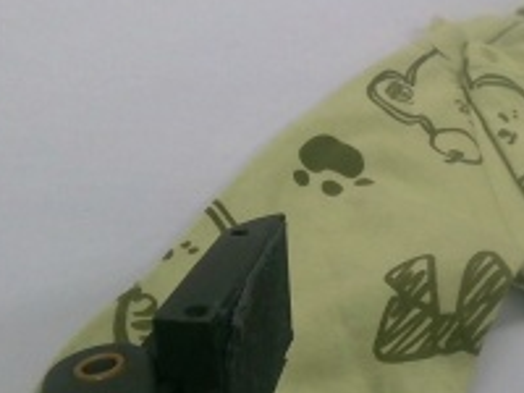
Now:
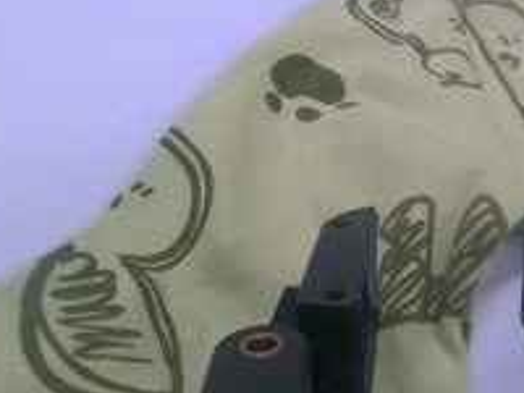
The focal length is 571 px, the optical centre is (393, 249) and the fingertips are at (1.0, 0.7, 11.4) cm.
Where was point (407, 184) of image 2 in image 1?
[413, 248]
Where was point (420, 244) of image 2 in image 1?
[422, 291]
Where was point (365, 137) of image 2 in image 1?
[379, 209]
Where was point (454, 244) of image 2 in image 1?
[462, 292]
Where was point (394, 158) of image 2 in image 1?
[403, 227]
